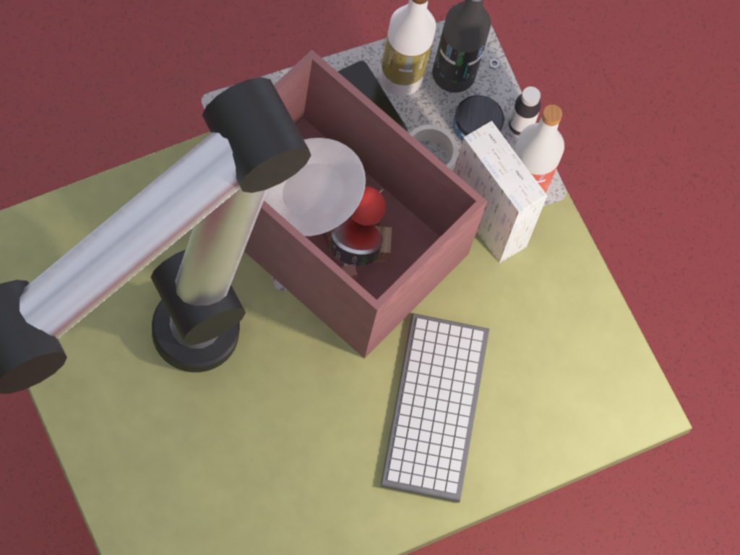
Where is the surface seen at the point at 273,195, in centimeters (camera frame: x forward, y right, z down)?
(383.3, -15.8, -13.4)

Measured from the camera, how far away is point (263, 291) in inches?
152.02

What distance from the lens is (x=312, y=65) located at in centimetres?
380.0

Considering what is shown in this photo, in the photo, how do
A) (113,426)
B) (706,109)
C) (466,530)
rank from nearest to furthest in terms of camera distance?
(113,426), (466,530), (706,109)

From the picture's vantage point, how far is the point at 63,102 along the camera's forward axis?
15.361 ft

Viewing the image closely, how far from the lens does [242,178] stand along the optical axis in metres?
3.166

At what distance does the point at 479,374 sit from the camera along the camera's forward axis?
3.828 m

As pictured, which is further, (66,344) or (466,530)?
(466,530)

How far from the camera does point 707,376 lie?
4.592 meters

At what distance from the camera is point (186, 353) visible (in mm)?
3772

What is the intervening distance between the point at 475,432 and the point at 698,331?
961 millimetres

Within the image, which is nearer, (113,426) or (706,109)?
(113,426)

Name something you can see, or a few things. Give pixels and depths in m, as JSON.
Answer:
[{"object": "plate", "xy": [321, 188], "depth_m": 3.826}, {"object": "bottle", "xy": [525, 110], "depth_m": 3.932}]

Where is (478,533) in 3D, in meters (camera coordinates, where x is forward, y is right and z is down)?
(4.429, 0.205, 0.484)

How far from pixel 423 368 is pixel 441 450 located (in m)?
0.141

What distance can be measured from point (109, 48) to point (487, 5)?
2.575ft

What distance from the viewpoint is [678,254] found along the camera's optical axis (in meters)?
4.684

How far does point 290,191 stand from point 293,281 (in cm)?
15.0
